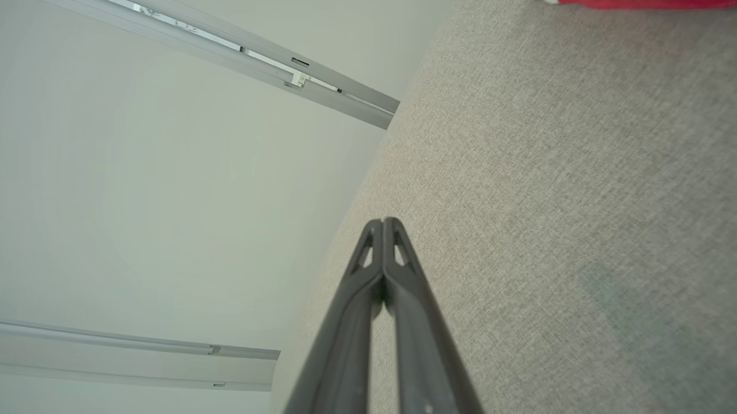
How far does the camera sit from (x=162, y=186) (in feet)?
2.311

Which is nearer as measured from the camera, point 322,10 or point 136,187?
point 322,10

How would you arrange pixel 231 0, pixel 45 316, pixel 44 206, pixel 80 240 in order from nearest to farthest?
1. pixel 231 0
2. pixel 44 206
3. pixel 80 240
4. pixel 45 316

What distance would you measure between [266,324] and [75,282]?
1.811 feet

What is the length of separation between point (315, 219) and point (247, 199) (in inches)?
7.20

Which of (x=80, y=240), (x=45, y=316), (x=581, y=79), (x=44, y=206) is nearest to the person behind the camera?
(x=581, y=79)

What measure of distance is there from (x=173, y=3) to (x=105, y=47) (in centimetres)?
15.4

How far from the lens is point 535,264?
5.95 inches

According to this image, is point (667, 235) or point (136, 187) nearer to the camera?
point (667, 235)

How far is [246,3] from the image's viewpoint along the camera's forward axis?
0.547 metres

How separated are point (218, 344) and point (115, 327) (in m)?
0.315

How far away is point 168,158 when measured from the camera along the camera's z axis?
671 mm

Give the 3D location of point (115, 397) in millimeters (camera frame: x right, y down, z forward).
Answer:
(-768, 578, 898)

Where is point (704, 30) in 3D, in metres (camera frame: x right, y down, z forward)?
(0.131, -0.069, 0.108)

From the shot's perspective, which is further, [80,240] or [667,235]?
[80,240]

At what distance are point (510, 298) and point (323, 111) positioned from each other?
61.1cm

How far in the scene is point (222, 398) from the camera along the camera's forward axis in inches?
39.63

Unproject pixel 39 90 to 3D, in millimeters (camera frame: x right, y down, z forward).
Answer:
(-624, -222, 547)

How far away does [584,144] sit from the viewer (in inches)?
5.64

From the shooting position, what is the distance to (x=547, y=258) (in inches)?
5.75

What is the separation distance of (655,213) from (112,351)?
132.0 centimetres

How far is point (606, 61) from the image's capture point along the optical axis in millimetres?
142

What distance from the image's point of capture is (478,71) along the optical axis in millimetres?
236
